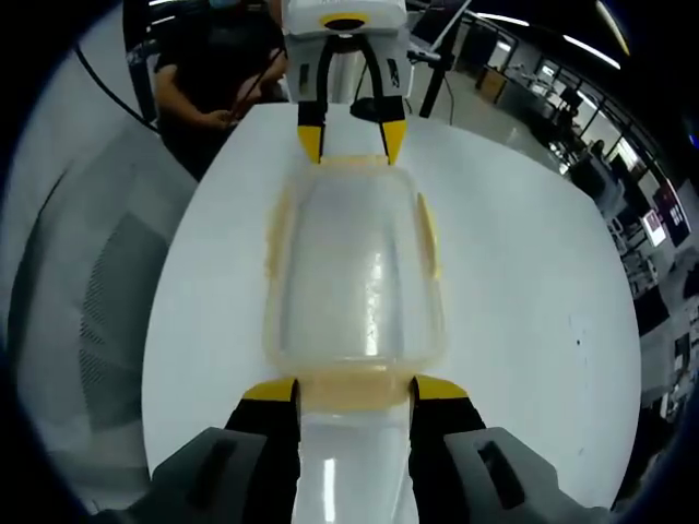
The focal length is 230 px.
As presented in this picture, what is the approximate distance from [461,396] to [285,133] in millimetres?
408

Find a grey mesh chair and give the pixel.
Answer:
(98,317)

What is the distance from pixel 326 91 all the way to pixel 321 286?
173mm

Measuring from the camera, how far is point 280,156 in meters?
0.299

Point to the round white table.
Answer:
(524, 295)

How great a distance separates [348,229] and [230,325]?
0.145 meters

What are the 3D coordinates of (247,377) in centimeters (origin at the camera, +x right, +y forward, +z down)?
(-9.3, 17.2, 9.7)

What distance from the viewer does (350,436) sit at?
0.528 feet

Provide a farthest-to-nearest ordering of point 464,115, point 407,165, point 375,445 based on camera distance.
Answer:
point 464,115 > point 407,165 > point 375,445

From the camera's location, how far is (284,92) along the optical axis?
667 mm

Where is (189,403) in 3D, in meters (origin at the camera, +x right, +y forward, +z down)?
(-0.153, 0.148, 0.128)

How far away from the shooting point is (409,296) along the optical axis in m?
0.217

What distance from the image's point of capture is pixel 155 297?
0.185m

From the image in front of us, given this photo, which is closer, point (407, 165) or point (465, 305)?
point (465, 305)

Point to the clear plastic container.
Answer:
(355,268)

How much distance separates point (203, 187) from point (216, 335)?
8.18 inches

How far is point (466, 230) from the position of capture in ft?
0.921

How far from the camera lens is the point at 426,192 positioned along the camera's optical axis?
11.88 inches

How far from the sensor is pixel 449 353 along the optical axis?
0.673 feet

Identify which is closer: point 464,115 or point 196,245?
point 196,245
